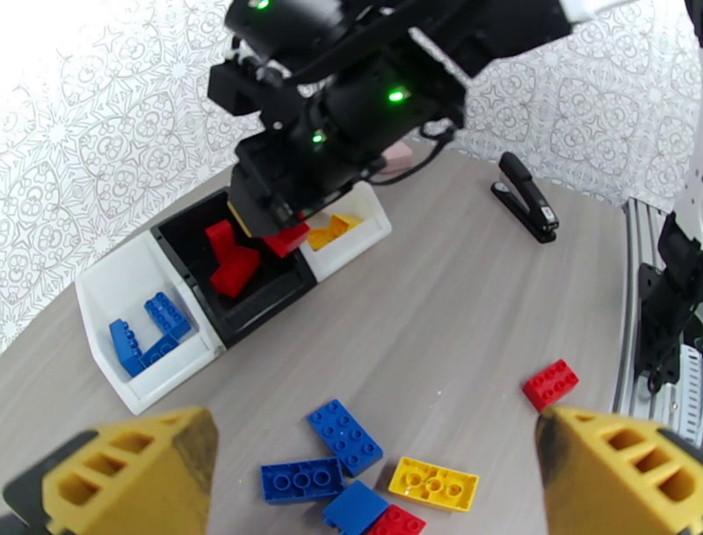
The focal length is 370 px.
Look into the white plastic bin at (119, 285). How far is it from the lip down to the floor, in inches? 3.0
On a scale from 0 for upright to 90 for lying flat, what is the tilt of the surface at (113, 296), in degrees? 2
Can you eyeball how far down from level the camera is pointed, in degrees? 44
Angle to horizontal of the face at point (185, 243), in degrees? 88
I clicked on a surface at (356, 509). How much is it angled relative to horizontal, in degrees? 1
